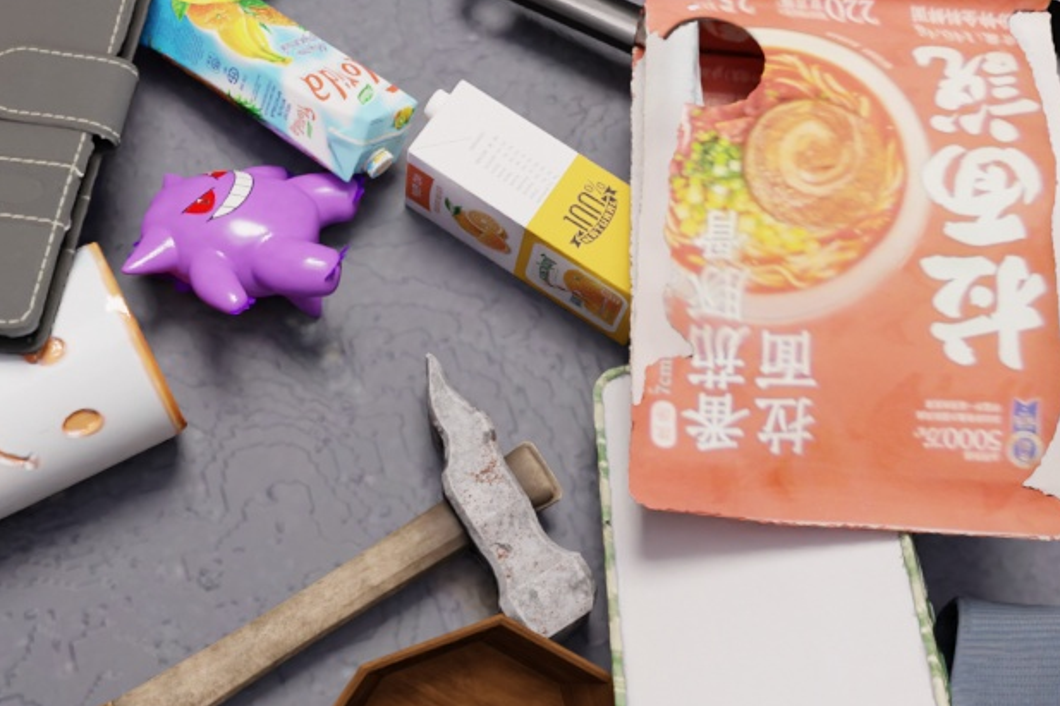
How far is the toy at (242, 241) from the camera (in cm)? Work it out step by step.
Endpoints: (124, 261), (342, 261)
Physical size ≈ 9.0 cm
Size in the image = 342 - 124 = 218 px
Focal length ≈ 1580 px
Distance = focal length * physical size / size in the image = 1580 * 9.0 / 218 = 65.2 cm
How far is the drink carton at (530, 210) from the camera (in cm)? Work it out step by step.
Endpoints: (408, 143), (631, 286)
Physical size ≈ 11.2 cm
Size in the image = sqrt((631 - 408)^2 + (286 - 143)^2) = 265 px
Distance = focal length * physical size / size in the image = 1580 * 11.2 / 265 = 66.8 cm
